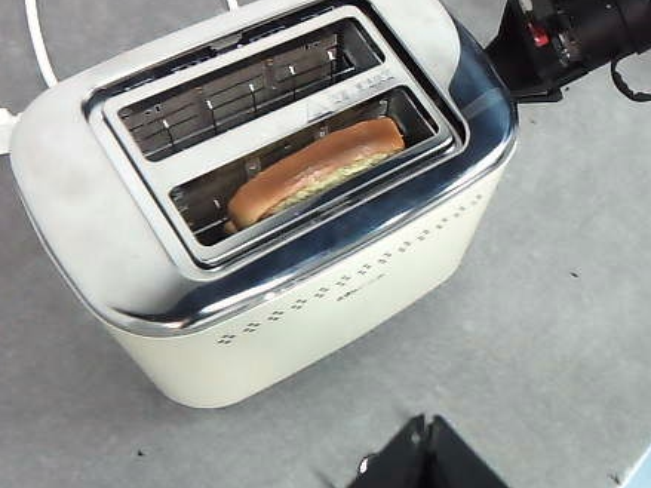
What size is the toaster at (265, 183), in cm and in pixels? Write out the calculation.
Physical size ≈ 24.7 cm
Edge pixels: (68, 282), (493, 70)
Size in pixels = √((493 - 68)² + (282 - 70)²) = 475 px
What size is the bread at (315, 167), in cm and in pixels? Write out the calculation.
Physical size ≈ 9.7 cm
Edge pixels: (229, 211), (396, 127)
Size in pixels = √((396 - 229)² + (211 - 127)²) = 187 px
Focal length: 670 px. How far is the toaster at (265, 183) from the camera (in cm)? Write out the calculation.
Distance = focal length · physical size / size in pixels = 670 · 24.7 / 475 = 34.8 cm
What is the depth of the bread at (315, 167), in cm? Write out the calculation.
Distance = focal length · physical size / size in pixels = 670 · 9.7 / 187 = 34.8 cm
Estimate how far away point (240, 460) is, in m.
0.458
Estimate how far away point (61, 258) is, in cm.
30.6
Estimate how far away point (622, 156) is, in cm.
60.5
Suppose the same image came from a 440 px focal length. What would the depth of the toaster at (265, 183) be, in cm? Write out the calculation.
Distance = focal length · physical size / size in pixels = 440 · 24.7 / 475 = 22.9 cm
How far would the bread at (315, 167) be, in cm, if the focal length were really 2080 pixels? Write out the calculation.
Distance = focal length · physical size / size in pixels = 2080 · 9.7 / 187 = 107.9 cm
